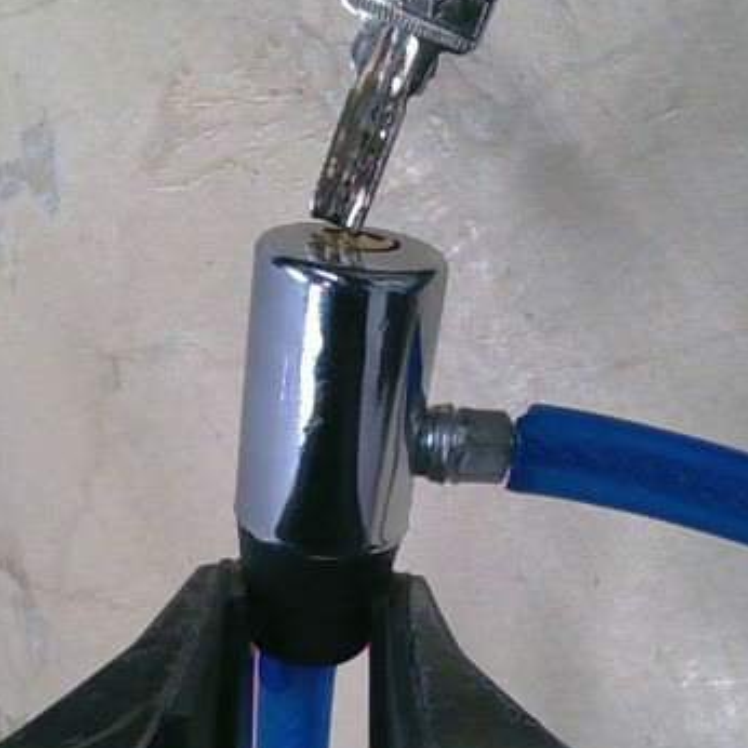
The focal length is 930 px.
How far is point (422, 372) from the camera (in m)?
0.118
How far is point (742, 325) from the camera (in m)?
0.200
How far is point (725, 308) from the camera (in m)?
0.201
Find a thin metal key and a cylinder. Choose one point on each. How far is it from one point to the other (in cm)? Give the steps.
Thin metal key: at (420, 7), depth: about 11.1 cm
Cylinder: at (344, 284), depth: about 10.9 cm
Offset across the image: about 3.5 cm
Depth offset = 11.1 - 10.9 = 0.2 cm
Straight-line distance = sqrt(offset across the image^2 + depth offset^2) = sqrt(3.5^2 + 0.2^2) = 3.5 cm
